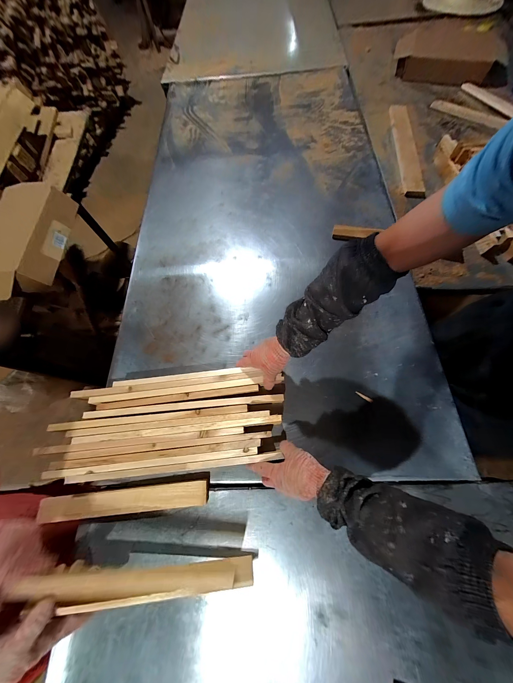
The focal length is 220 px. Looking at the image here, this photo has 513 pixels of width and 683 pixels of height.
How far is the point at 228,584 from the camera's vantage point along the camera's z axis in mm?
415

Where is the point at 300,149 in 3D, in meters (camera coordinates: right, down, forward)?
(0.185, -0.806, 0.940)

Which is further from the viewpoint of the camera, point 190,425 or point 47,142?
point 47,142

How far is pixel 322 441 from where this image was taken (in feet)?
1.809

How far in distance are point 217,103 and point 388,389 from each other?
1497mm

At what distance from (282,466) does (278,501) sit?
0.388 ft

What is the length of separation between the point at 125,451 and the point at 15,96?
1.436m

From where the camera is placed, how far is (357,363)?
0.617 m

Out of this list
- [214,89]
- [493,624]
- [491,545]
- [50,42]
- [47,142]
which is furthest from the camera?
[50,42]

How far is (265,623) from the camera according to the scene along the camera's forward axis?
44.1cm

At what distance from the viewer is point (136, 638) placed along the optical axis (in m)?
0.438

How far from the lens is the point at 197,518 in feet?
1.641

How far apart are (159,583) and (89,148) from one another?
285.3 cm

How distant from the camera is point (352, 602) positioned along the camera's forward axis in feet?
1.461

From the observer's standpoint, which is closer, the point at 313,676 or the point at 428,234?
the point at 428,234

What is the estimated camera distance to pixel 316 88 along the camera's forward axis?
1121 mm

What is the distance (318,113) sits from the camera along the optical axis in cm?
104.0

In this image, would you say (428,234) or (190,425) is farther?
(190,425)

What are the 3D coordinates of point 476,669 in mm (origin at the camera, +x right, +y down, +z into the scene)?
(393, 587, 402)

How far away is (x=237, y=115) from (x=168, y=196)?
54.9 centimetres

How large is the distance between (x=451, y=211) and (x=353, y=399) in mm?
445

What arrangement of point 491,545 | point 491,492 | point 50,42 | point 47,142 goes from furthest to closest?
point 50,42
point 47,142
point 491,492
point 491,545

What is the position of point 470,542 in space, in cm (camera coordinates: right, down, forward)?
(25.4, 23.9, 26.7)
